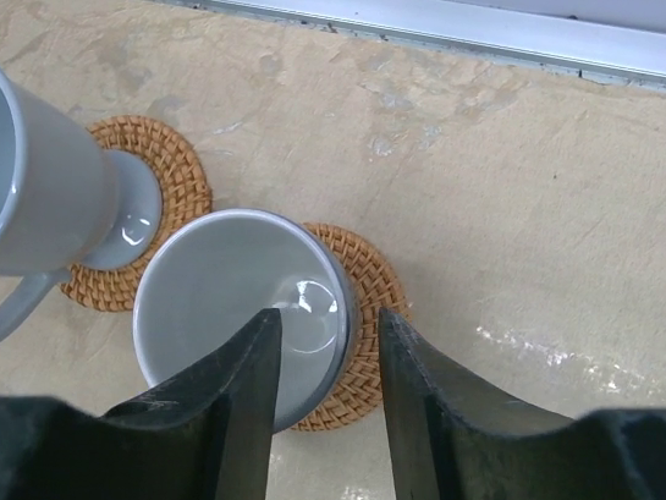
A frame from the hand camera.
point [185, 275] depth (from camera): 6.2 in
depth at point [546, 272]: 8.5 in
est. distance point [205, 258] to point [185, 275]: 0.3 in
point [218, 148] depth: 10.1 in
closer to camera (point [243, 284] vs point [606, 183]): point [243, 284]
lens-to-point [662, 419] distance: 1.3 in
